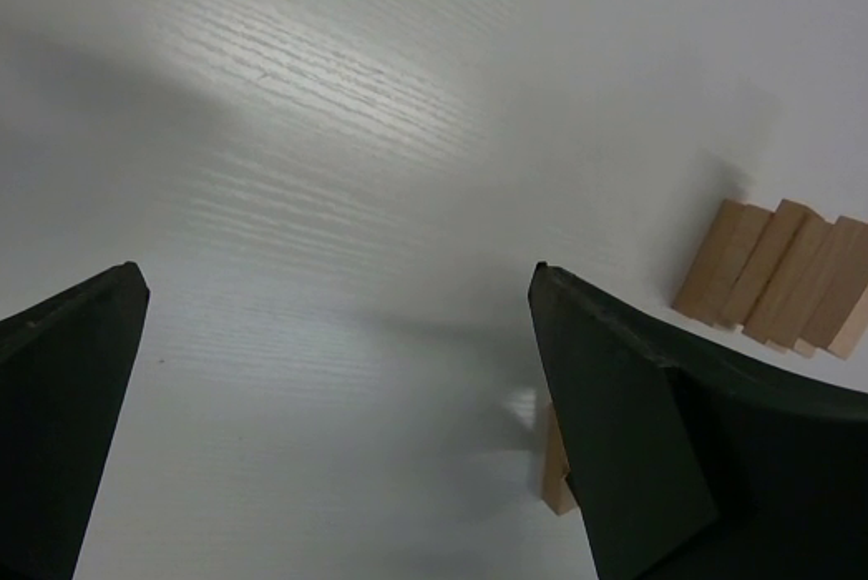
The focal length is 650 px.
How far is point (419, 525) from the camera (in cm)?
35.7
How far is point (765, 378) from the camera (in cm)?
8.0
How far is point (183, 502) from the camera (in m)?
0.28
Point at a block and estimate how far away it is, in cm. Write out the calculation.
Pixel: (790, 215)
Endpoints: (728, 322), (797, 204)
Size in the image = sqrt((797 - 728)**2 + (322 - 204)**2) = 137 px
True size ~ 7.5 cm
Distance from the camera = focal length * true size / size in the image = 650 * 7.5 / 137 = 35.6 cm
